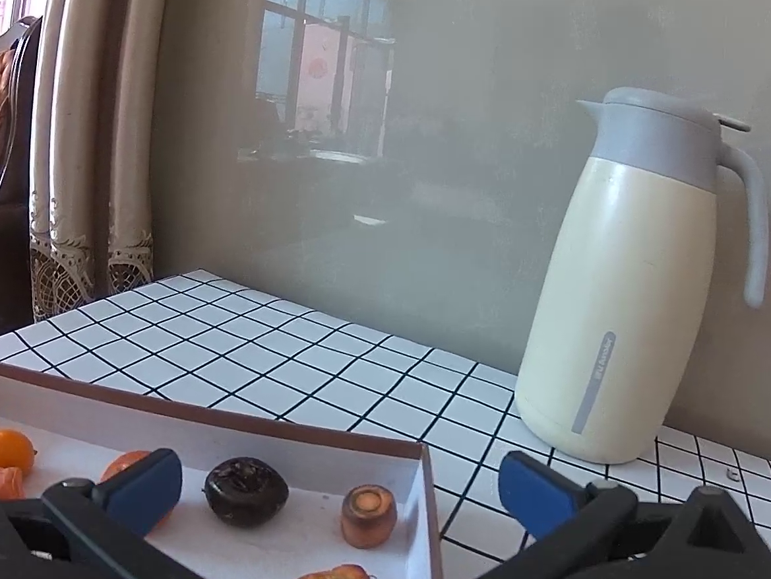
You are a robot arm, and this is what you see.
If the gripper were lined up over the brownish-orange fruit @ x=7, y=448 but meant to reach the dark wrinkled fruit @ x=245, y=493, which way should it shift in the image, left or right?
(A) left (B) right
B
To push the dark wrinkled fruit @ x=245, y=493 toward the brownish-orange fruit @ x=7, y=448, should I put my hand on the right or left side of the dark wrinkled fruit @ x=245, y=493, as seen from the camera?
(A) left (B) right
B
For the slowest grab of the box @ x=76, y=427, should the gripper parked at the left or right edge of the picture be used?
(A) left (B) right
B
